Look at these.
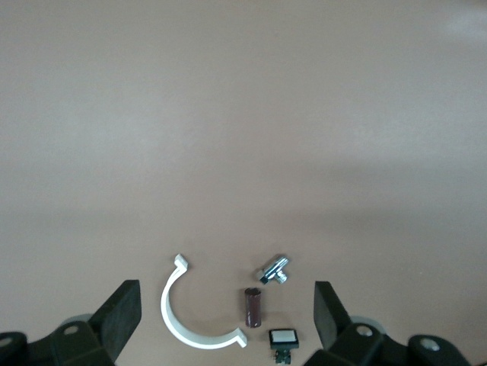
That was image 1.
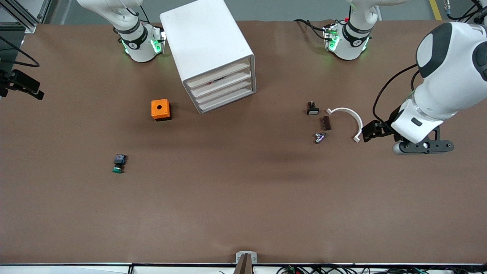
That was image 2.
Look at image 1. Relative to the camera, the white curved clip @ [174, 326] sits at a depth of 518 mm.
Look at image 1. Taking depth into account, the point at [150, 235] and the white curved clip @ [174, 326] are 166 mm apart.
